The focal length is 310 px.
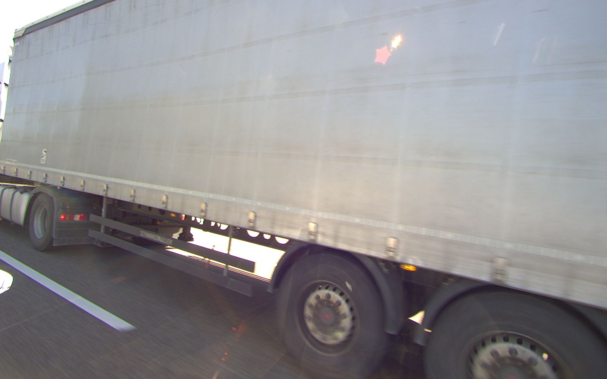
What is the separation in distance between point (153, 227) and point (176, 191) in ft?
6.47

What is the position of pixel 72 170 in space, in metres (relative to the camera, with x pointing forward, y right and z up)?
(4.81, -3.58, 0.41)

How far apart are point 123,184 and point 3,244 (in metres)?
3.57

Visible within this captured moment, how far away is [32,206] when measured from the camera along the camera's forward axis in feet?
18.2

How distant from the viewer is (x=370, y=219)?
7.31 ft

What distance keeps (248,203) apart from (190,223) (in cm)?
165

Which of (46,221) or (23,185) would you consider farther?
(23,185)

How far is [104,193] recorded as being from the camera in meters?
4.23

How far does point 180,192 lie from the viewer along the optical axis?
347 centimetres

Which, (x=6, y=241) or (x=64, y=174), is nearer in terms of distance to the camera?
(x=64, y=174)

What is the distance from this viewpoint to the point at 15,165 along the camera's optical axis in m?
6.22

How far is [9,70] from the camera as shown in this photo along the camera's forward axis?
21.8ft

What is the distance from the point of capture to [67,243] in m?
4.98

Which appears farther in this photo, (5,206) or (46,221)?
(5,206)

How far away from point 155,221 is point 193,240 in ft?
4.25

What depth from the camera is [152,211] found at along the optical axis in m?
3.94

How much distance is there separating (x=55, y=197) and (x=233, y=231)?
4261mm

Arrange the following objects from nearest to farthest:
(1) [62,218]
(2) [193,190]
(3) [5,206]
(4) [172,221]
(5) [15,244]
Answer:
(2) [193,190], (4) [172,221], (1) [62,218], (5) [15,244], (3) [5,206]

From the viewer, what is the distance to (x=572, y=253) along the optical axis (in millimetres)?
1668

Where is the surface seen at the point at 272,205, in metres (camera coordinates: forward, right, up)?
(2.78, -0.29, -0.07)

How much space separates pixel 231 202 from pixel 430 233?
6.04ft

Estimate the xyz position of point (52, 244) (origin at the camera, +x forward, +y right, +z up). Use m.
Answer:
(6.18, -5.00, -0.88)

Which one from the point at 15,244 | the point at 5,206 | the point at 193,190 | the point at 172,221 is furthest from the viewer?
the point at 5,206
